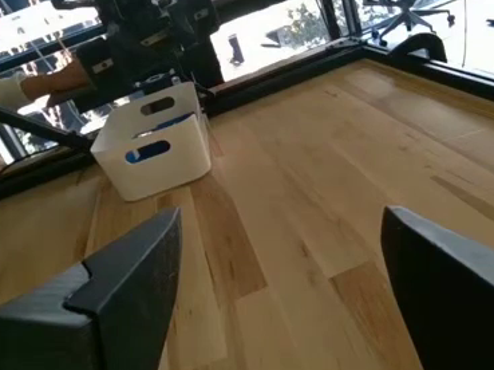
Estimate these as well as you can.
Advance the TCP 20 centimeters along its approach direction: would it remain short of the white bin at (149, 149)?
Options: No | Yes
Yes
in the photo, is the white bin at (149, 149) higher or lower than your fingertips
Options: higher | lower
higher
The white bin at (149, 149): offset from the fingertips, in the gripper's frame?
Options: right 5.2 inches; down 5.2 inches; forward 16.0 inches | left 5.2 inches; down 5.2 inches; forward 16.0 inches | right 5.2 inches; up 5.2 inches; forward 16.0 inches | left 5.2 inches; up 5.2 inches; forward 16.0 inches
left 5.2 inches; down 5.2 inches; forward 16.0 inches
